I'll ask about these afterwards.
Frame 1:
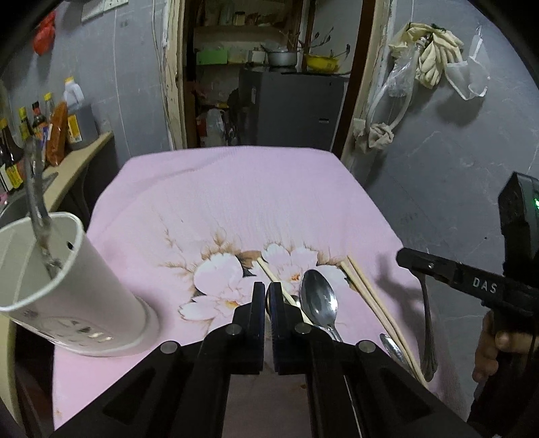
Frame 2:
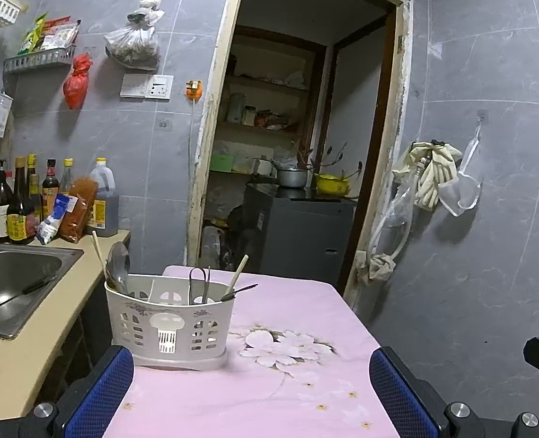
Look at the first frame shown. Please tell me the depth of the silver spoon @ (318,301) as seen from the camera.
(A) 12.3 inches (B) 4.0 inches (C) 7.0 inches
(C)
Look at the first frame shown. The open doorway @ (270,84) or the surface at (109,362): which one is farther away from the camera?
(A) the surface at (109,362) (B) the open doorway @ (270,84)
(B)
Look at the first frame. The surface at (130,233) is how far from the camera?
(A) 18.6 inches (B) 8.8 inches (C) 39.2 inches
(B)
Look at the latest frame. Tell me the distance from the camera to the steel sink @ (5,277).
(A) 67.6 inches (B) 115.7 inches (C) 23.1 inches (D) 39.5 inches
(C)
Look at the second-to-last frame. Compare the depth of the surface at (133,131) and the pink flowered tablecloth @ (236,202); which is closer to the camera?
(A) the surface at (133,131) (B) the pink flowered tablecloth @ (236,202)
(B)
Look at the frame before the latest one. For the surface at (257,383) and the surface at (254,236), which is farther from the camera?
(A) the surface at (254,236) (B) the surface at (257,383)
(A)
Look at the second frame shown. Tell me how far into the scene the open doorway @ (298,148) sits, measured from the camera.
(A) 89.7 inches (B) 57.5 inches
(A)
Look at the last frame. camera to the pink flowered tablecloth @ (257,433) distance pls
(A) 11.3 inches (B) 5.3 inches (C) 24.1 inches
(A)
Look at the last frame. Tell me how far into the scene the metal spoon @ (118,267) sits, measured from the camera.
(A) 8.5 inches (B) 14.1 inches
(B)
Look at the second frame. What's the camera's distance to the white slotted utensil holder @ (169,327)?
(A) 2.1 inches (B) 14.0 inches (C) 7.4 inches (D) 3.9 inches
(B)
